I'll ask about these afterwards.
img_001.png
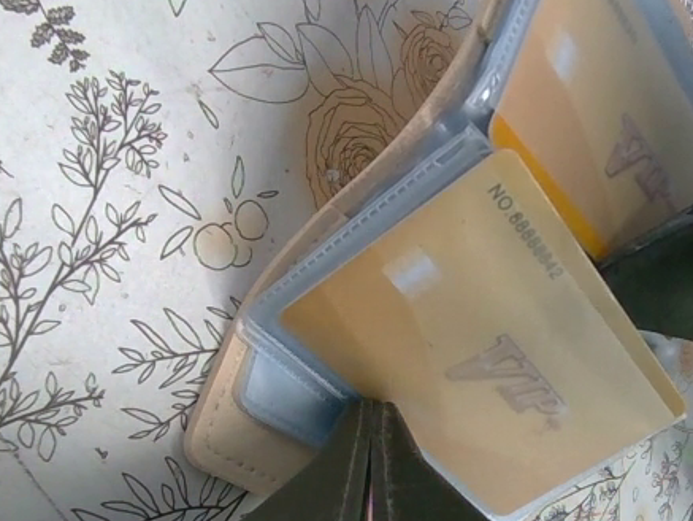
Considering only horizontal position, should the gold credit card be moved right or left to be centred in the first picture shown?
left
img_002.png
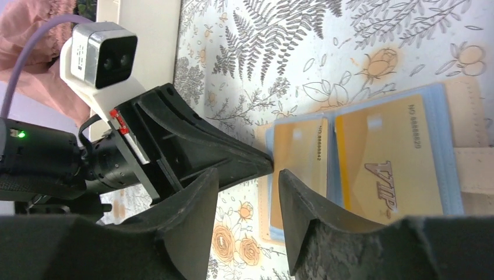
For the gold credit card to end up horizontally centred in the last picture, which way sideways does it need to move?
left
